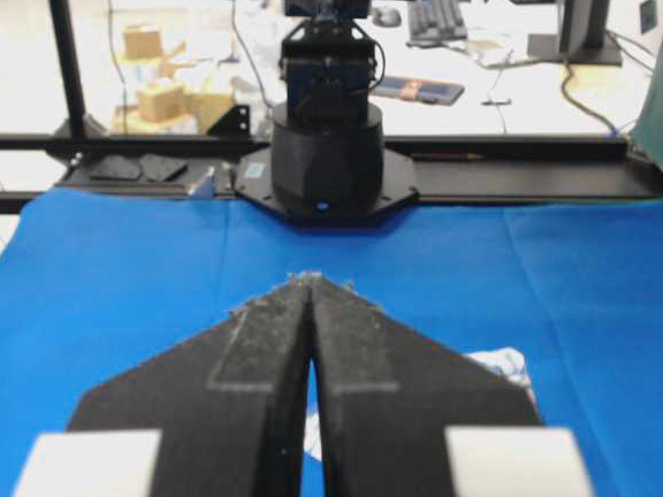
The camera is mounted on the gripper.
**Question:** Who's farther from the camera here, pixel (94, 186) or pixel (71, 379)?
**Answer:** pixel (94, 186)

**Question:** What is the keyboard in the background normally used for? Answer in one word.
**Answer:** Typing

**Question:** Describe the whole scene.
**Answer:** A blue cloth covers a work surface, and a crumpled white item lies on it, partly hidden behind the dark gripper in the foreground. A black robot base stands at the far edge of the cloth. Behind it are a keyboard, some cables and a few small cardboard boxes.

